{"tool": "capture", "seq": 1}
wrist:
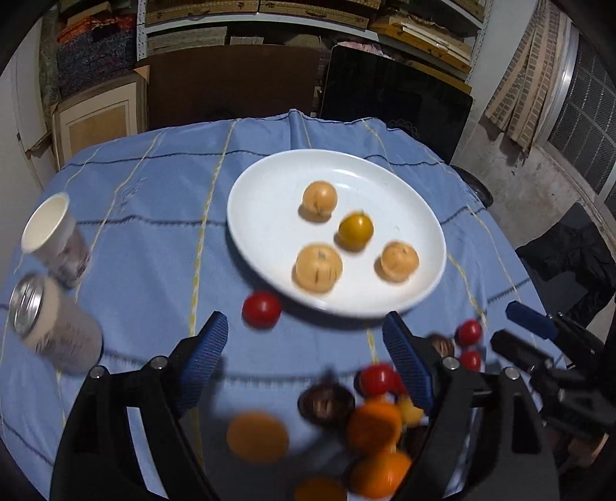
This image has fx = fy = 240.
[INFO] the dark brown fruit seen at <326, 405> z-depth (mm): 143
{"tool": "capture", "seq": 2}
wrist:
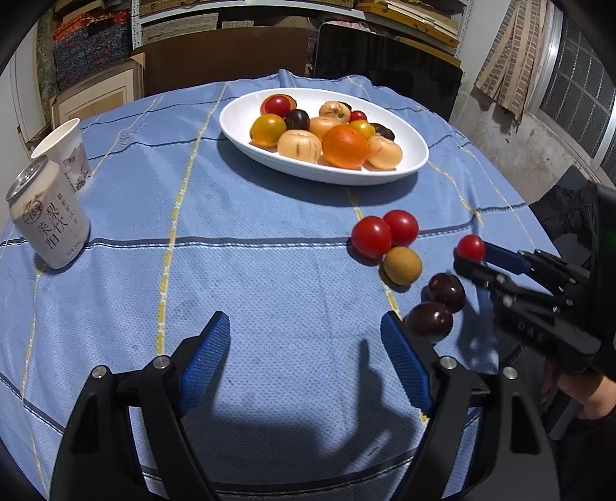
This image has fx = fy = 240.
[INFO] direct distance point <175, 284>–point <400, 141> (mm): 316
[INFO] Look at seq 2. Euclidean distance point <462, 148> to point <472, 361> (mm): 398
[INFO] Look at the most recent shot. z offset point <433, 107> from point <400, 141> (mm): 961
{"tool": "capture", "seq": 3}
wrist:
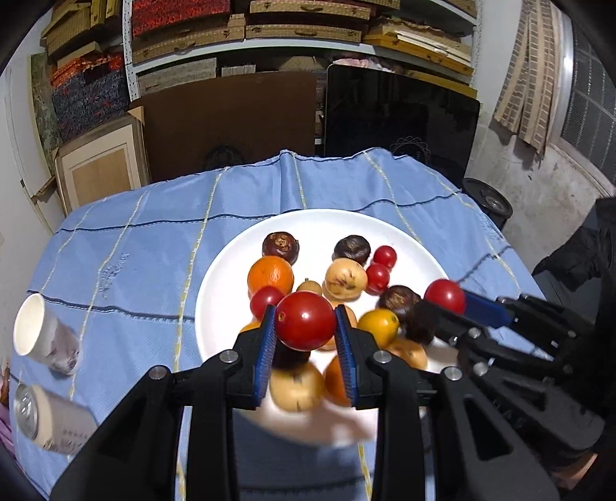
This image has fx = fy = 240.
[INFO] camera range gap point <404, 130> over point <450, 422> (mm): 975
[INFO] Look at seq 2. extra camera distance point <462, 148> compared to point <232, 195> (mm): 150
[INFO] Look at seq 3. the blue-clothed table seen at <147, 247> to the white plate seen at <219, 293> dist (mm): 169
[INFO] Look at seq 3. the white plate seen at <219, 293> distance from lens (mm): 219
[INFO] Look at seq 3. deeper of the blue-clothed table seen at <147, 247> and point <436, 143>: point <436, 143>
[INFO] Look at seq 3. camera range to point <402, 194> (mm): 394
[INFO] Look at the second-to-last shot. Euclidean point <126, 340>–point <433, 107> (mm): 1871
